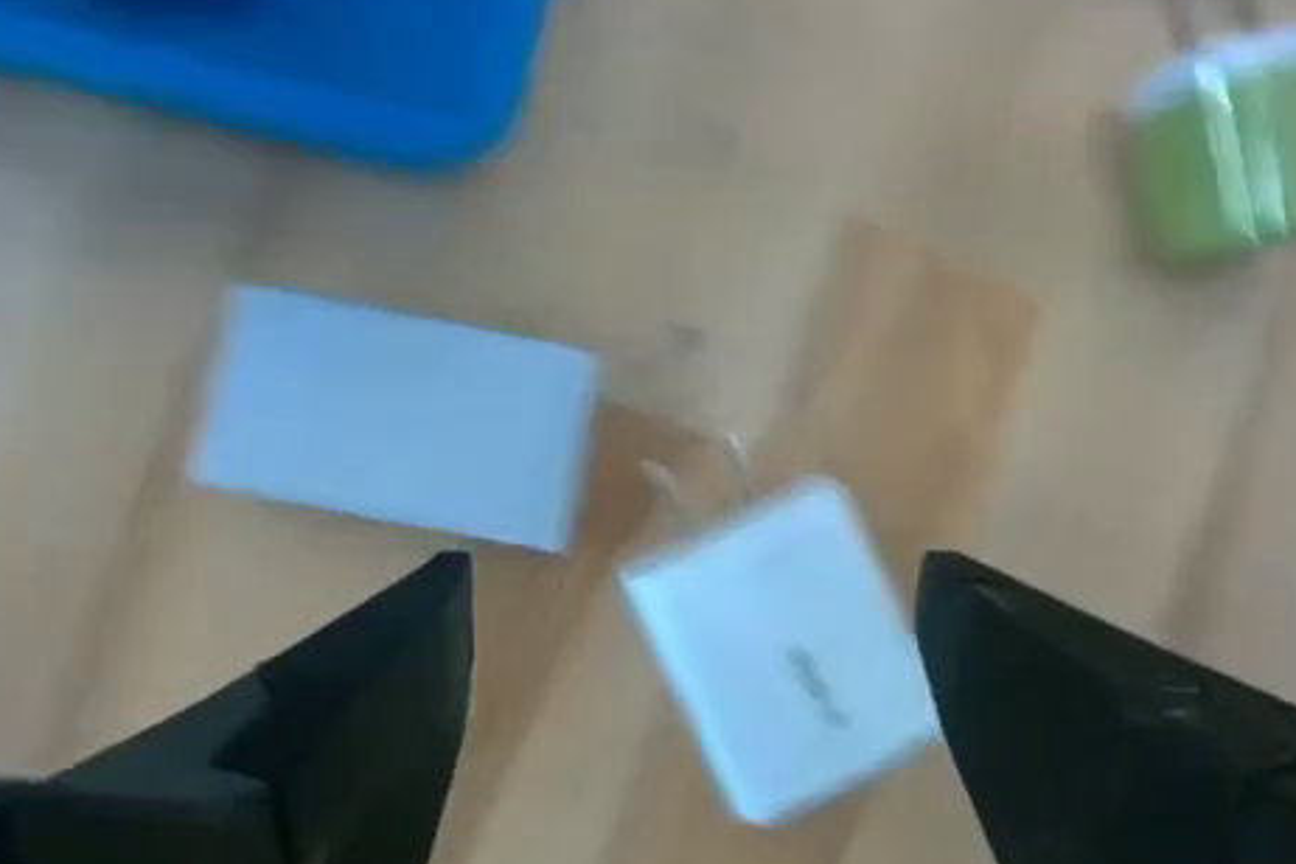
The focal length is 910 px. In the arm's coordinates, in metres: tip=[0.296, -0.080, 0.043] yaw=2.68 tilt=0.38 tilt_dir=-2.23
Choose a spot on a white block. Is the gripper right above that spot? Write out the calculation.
White block: pixel (784, 652)
Spot straight below the gripper: (666, 554)
Offset right in the picture ≈ 0.019 m
Offset up in the picture ≈ -0.016 m
Picture right, in the arm's axes = (cos(yaw), sin(yaw)) = (cos(2.68), sin(2.68)) = (-0.895, 0.445)
Picture up, in the arm's axes = (-sin(yaw), cos(yaw)) = (-0.445, -0.895)
Move = offset right × picture right + offset up × picture up = 0.019 × (-0.895, 0.445) + (-0.016) × (-0.445, -0.895) = (-0.010, 0.023) m
Goal = tip + move = (0.296, -0.080) + (-0.010, 0.023) = (0.286, -0.057) m
Length of the move = √((-0.010)² + 0.023²) = 0.025 m
Lined up (within 0.02 m)? 0.025 ≥ 0.02, so no
